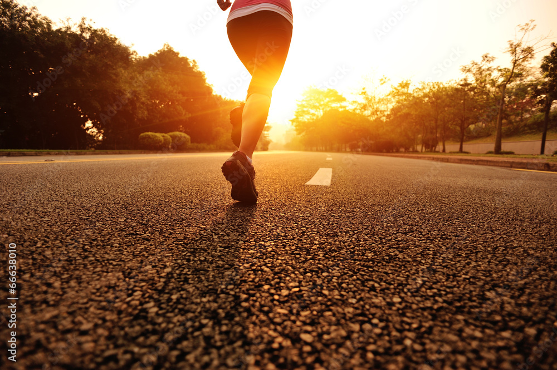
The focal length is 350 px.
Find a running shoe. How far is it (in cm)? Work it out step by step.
Position in the image: (240, 177)
Endpoints: (233, 153), (249, 202)
Size in the image = √((249 − 233)² + (202 − 153)²) = 52 px
Real size ≈ 23.6 cm
Depth = focal length × real size / size in the image = 350 × 23.6 / 52 = 158.8 cm
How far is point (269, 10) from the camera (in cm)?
171.0
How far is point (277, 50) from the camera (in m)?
1.780
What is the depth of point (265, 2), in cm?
171.2
